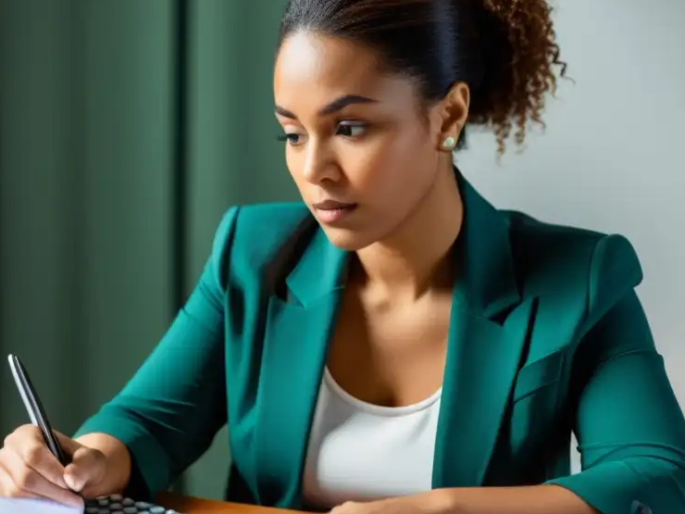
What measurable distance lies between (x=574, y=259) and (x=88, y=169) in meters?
1.60

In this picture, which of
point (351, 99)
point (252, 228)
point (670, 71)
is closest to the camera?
point (351, 99)

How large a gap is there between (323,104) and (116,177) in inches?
59.5

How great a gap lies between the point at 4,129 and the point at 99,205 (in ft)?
0.97

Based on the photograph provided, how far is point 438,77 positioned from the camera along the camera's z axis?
4.97 feet

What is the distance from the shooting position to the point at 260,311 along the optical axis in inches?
62.7

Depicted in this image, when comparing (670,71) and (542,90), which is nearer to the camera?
(542,90)

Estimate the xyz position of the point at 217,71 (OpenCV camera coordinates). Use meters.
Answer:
(-0.28, -0.42, 2.76)

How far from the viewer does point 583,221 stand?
272 cm

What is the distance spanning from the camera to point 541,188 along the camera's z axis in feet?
8.98

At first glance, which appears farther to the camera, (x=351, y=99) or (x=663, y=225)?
(x=663, y=225)

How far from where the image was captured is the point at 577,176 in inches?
107

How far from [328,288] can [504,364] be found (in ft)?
0.86

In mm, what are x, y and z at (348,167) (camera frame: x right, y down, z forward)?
(7, -104, 1406)

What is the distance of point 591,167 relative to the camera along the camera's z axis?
2.70m

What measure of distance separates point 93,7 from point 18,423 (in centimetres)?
102

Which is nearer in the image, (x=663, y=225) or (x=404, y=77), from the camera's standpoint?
(x=404, y=77)

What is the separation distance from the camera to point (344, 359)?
1.59m

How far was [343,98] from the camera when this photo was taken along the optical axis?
4.60ft

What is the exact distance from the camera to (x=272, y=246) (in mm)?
1648

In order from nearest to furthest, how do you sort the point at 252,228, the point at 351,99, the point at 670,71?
1. the point at 351,99
2. the point at 252,228
3. the point at 670,71

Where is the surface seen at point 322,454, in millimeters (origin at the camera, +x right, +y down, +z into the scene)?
(-25, 249, 1523)

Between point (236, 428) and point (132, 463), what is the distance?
0.20 meters
